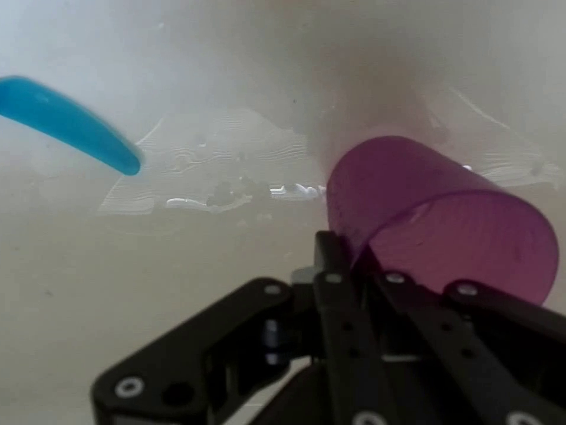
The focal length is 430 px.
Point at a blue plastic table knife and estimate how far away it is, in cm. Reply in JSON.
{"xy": [43, 112], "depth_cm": 21.7}
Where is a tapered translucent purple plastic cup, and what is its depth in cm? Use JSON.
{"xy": [391, 177], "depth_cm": 15.8}
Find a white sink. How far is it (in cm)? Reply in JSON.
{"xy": [84, 307], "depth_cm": 28.1}
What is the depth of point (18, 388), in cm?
31.8
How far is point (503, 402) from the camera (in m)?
0.07
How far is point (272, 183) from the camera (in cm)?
23.3
